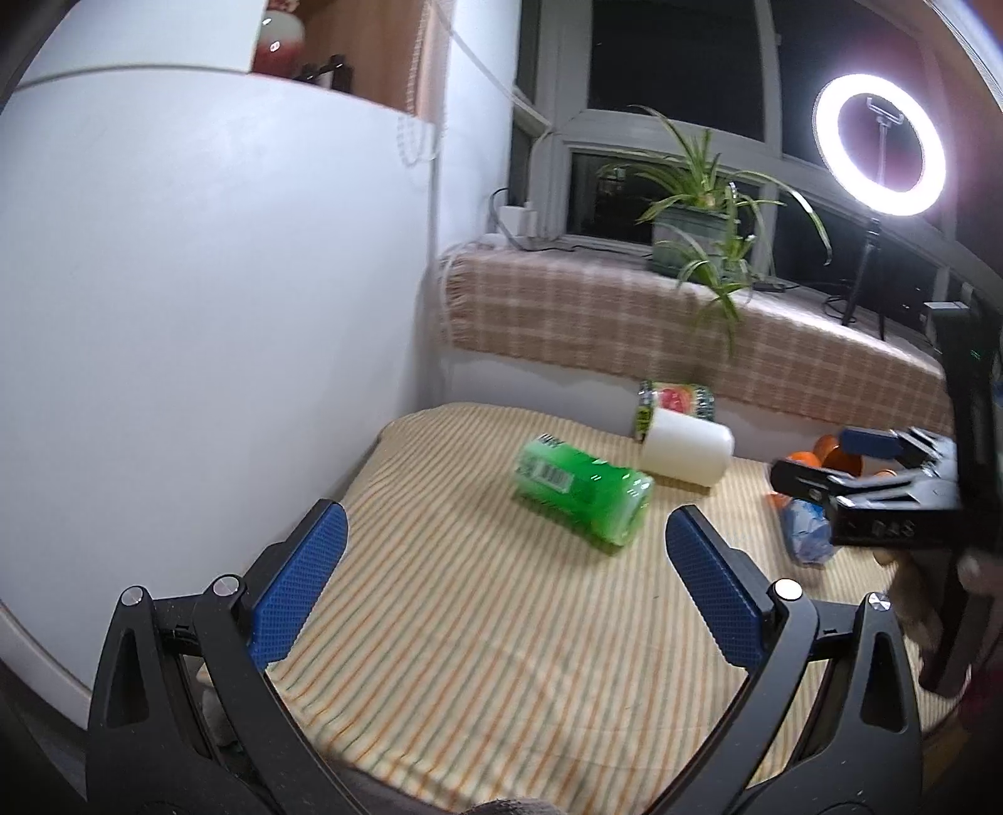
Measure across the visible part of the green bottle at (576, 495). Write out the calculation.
Actual span ≈ 5.7 cm
Edges: (568, 517), (593, 457)
Span in the image = √((593 - 568)² + (517 - 457)²) = 65 px
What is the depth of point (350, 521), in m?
0.306
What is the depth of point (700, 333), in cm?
44.3
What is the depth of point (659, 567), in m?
0.287
